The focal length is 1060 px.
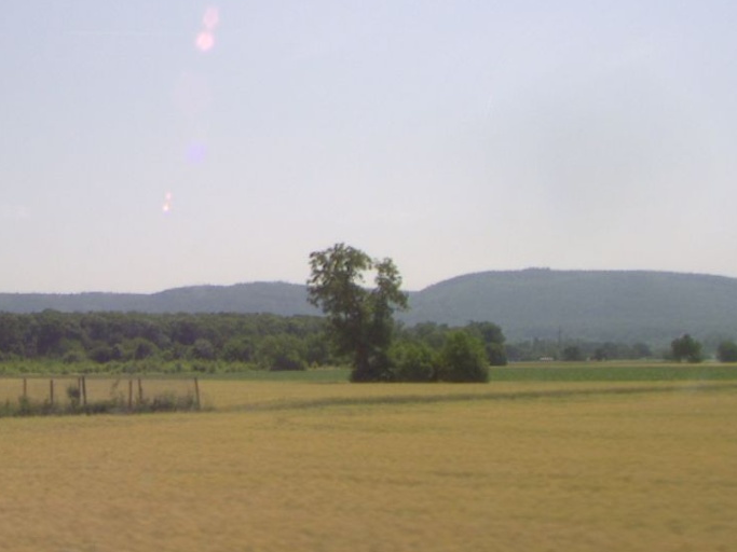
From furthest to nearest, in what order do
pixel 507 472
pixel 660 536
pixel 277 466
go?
pixel 277 466
pixel 507 472
pixel 660 536

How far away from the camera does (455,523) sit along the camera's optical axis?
1393 cm

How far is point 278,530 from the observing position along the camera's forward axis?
12611mm

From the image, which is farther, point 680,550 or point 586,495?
point 586,495

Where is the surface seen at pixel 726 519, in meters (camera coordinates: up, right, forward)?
(-3.01, 4.41, 14.68)

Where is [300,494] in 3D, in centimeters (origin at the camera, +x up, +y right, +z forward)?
(-332, -106, 1689)

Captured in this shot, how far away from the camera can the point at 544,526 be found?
45.5 ft

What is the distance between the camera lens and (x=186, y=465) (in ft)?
68.7

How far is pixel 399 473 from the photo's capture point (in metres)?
20.1

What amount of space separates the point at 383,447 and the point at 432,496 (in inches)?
367

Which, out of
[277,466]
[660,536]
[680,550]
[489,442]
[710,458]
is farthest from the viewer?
[489,442]

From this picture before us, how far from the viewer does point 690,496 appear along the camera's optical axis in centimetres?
1751

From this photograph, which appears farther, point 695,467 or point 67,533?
point 695,467

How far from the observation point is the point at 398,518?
1459cm

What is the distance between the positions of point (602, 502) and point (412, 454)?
8.15 m

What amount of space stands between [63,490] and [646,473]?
10387mm

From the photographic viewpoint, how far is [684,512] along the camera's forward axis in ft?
49.6

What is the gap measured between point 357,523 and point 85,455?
12.2 metres

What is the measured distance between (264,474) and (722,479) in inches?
301

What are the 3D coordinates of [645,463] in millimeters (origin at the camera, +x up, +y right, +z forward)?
(-3578, 5248, 22363)

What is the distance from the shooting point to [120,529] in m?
12.7

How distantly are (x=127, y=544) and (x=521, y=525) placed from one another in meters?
5.05

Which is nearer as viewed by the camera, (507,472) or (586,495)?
(586,495)
